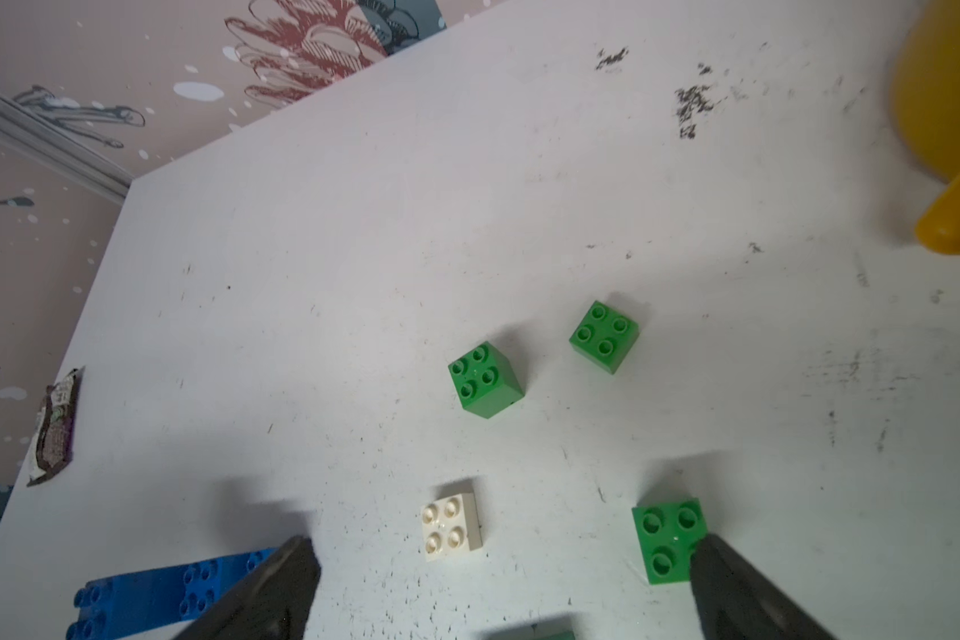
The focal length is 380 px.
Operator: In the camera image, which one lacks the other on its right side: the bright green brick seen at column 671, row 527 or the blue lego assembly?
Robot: The bright green brick
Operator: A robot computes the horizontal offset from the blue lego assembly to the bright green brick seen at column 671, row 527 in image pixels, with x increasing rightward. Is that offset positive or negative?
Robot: Positive
